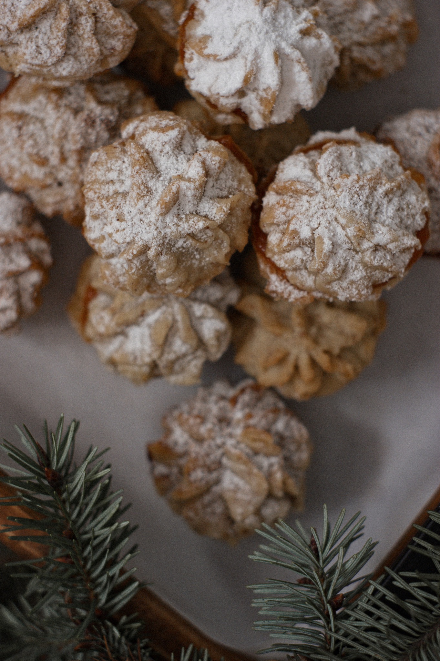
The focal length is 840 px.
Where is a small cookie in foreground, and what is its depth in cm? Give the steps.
Pixel: (166, 205)
Endpoints: (154, 293), (178, 117)
Apparent size = sqrt((178 - 154)**2 + (293 - 117)**2) = 178 px
Real size ~ 4.1 cm
Depth = focal length * real size / apparent size = 840 * 4.1 / 178 = 19.3 cm
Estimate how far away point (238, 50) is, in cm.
19.1
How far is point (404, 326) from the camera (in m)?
0.257
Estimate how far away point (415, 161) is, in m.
0.218
